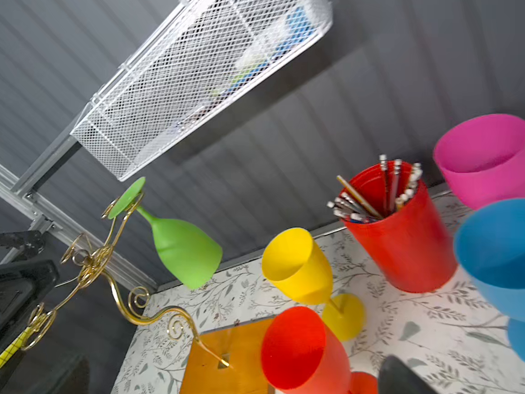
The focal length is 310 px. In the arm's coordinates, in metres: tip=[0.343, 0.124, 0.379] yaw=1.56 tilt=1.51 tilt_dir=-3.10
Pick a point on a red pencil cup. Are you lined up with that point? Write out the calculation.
Red pencil cup: pixel (408, 241)
Spot straight below the gripper: below the image
Error right in the image ≈ 0.083 m
Error up in the image ≈ 0.239 m
Image right, in the arm's axes = (cos(yaw), sin(yaw)) = (cos(1.56), sin(1.56)) = (0.011, 1.000)
Image up, in the arm's axes = (-sin(yaw), cos(yaw)) = (-1.000, 0.011)
Move = error right × image right + error up × image up = 0.083 × (0.011, 1.000) + 0.239 × (-1.000, 0.011) = (-0.238, 0.086) m
Target = tip + move = (0.343, 0.124) + (-0.238, 0.086) = (0.105, 0.210) m
Distance to move = √((-0.238)² + 0.086²) = 0.253 m
Lined up (within 0.02 m)? 0.253 ≥ 0.02, so no
